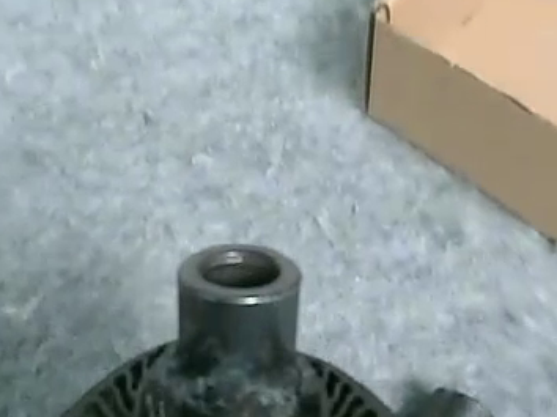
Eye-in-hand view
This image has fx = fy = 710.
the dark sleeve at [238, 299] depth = 95 millimetres.
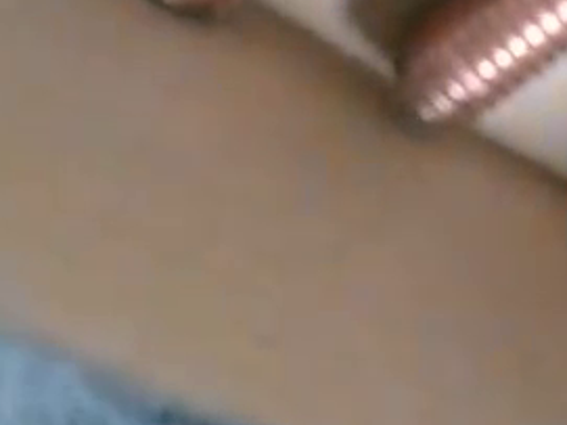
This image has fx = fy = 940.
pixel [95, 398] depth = 109 millimetres.
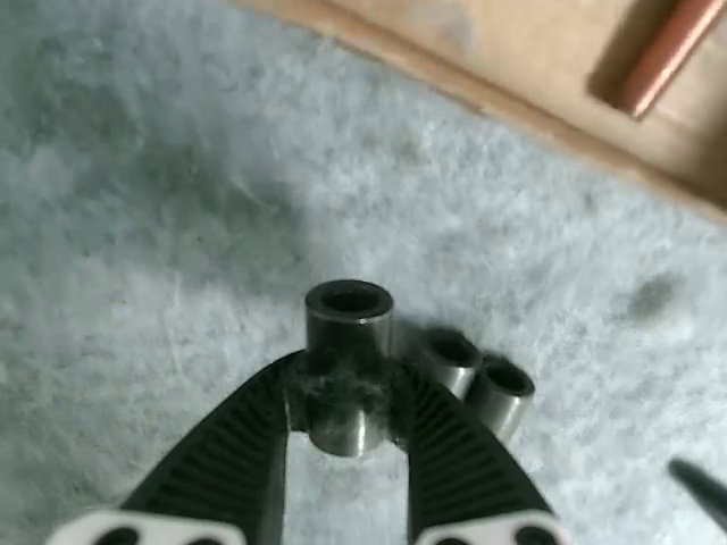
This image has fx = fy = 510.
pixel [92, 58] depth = 115 millimetres.
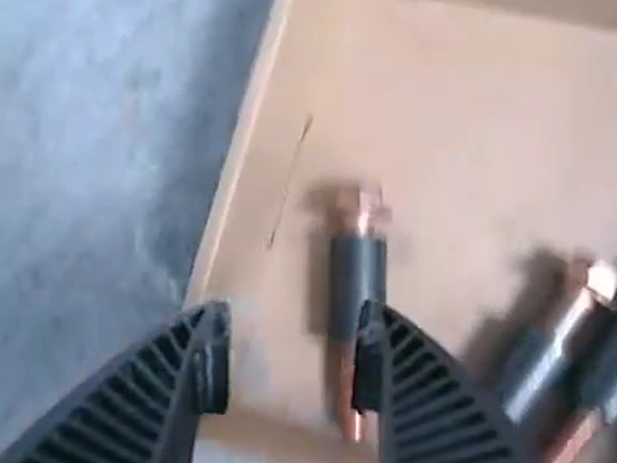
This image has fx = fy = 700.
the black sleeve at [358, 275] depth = 210 millimetres.
